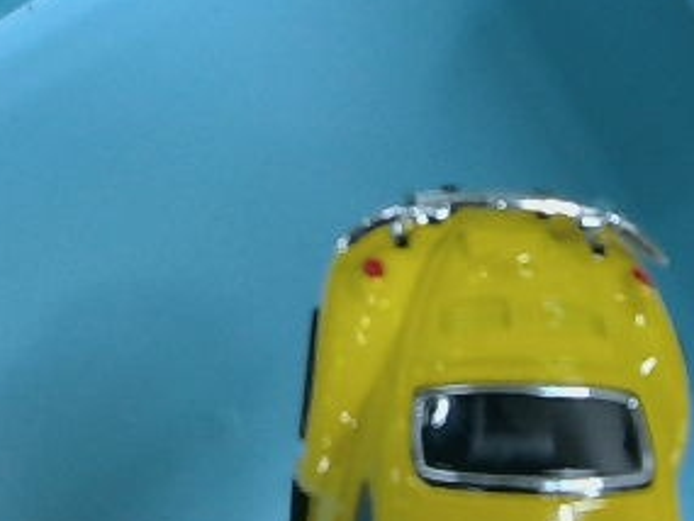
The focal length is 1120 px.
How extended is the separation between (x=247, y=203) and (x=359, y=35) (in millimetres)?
47

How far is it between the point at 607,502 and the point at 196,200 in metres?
0.171

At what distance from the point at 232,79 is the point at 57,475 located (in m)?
0.102

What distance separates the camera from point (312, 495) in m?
0.128

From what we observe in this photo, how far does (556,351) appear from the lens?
113 mm

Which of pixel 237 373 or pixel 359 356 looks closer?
pixel 359 356

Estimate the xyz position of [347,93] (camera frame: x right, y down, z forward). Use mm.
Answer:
(0, -39, 261)

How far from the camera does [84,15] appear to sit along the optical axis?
0.846 feet

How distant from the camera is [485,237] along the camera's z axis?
0.124m

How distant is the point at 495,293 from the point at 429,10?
0.155 metres

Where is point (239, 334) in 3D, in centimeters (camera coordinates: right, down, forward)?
(-2.5, 1.7, 26.6)

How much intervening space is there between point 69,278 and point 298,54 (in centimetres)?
7.5

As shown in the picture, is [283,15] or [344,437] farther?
[283,15]

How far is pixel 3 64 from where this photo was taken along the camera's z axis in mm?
258

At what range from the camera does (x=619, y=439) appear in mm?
109

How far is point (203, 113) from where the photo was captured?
260 mm

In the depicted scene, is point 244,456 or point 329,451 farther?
point 244,456

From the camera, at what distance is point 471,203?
0.430ft

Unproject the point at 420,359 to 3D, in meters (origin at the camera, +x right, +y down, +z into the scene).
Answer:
(0.007, 0.010, 0.114)

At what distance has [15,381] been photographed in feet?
0.871

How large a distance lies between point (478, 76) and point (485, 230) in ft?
0.469
